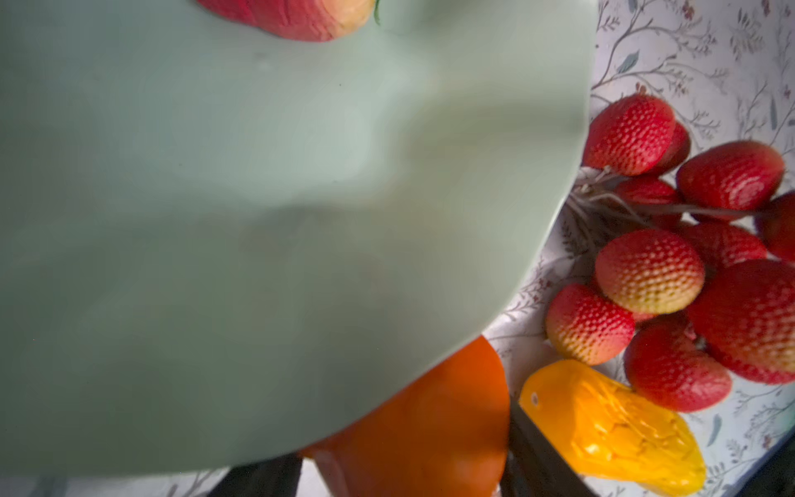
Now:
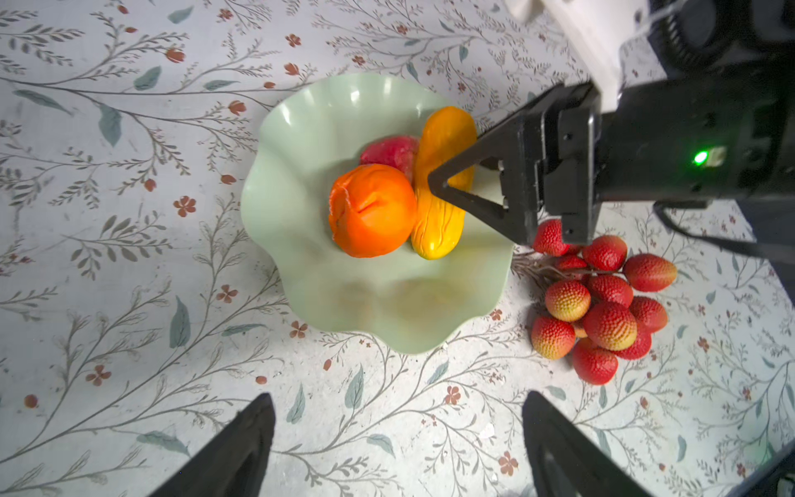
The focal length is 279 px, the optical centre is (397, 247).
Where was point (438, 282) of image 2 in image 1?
[388, 225]
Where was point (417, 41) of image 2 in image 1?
out of view
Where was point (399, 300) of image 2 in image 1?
[287, 269]
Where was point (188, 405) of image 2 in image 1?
out of view
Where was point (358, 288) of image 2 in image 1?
[183, 240]
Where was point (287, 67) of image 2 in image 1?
out of view
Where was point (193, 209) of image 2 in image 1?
out of view
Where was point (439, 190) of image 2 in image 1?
moved
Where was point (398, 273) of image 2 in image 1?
[301, 201]
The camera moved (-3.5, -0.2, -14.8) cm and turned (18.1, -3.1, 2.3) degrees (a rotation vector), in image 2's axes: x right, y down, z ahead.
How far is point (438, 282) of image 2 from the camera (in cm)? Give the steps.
Match in image 1: (388, 225)
Lens distortion: small
Corrected for the turn = (388, 225) rotated by (-18.1, 3.1, -2.3) degrees = (404, 315)
Parallax in x = 404 − 438 = -34 px
Pixels from centre = 404 − 397 = 7 px
Depth = (focal length × move right − pixels from centre × move ahead) ÷ parallax = (279 × (-3.5) − 7 × (-14.8)) ÷ (-34) = (-976.5 − (-103.6)) ÷ (-34) = -872.9 ÷ (-34) = 25.7 cm
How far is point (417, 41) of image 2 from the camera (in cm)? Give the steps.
Match in image 1: out of view, so can't triangulate
Estimated depth ≈ 37.5 cm
